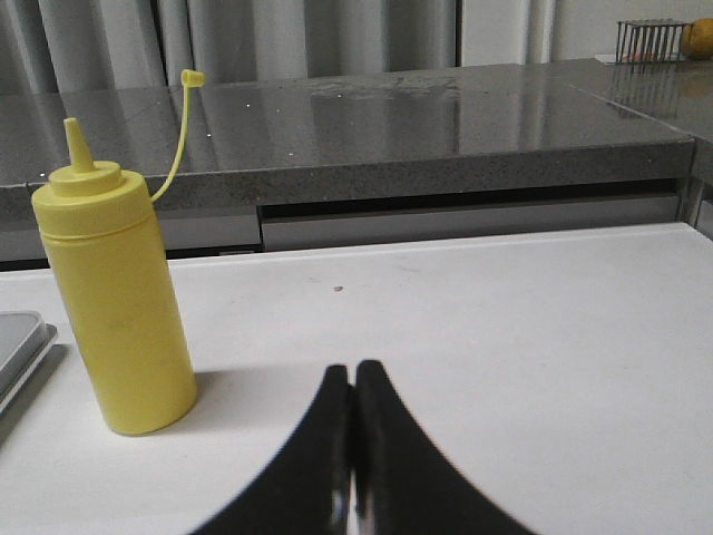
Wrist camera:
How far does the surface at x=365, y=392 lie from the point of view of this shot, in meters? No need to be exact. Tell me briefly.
The surface at x=365, y=392 is at a depth of 0.10m.
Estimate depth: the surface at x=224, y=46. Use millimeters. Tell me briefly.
From the lens, the surface at x=224, y=46 is about 1123mm away.
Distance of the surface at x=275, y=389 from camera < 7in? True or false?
false
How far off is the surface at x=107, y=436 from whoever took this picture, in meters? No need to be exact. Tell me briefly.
The surface at x=107, y=436 appears at a camera distance of 0.37m.
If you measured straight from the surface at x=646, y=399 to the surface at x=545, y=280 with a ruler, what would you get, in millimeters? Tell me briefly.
Measured in 3D, the distance from the surface at x=646, y=399 to the surface at x=545, y=280 is 166mm.
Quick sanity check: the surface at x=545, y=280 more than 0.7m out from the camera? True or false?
false
